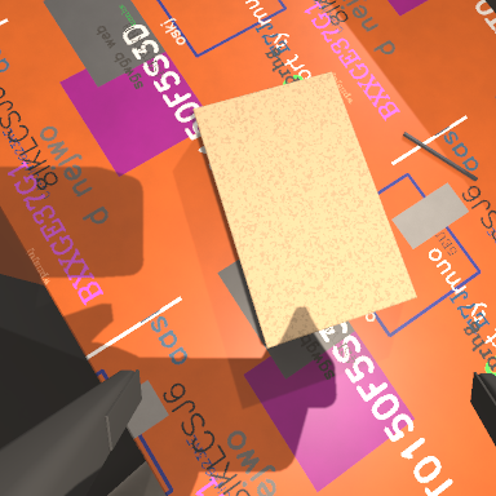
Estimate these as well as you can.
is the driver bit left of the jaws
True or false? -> False
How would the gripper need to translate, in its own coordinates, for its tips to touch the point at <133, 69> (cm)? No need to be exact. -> 17 cm left, 11 cm up and 39 cm forward to get there.
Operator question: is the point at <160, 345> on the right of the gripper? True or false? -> False
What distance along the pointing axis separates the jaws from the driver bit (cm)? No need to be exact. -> 37 cm in the pointing direction.
